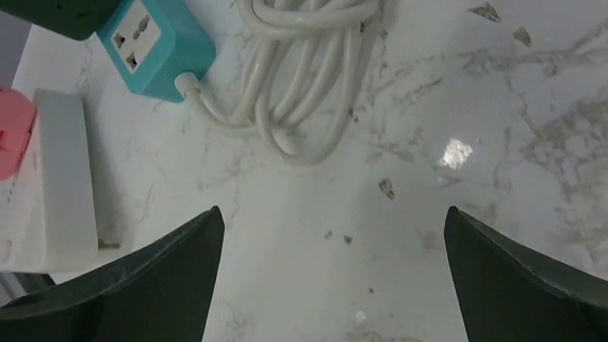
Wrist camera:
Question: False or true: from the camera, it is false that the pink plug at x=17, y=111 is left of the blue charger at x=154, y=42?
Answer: false

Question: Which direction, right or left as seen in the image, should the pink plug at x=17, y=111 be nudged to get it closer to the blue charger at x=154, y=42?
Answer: right

